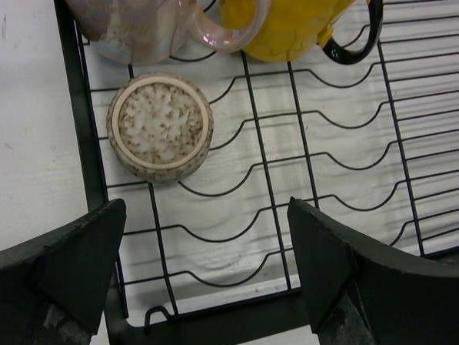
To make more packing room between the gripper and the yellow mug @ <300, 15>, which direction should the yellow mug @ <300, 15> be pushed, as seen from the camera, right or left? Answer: Right.
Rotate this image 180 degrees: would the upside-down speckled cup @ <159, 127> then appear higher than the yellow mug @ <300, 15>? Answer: Yes.
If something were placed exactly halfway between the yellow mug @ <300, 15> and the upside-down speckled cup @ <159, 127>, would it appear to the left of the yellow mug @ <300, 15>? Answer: Yes.
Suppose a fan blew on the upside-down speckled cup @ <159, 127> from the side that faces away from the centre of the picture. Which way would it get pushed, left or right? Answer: Right.
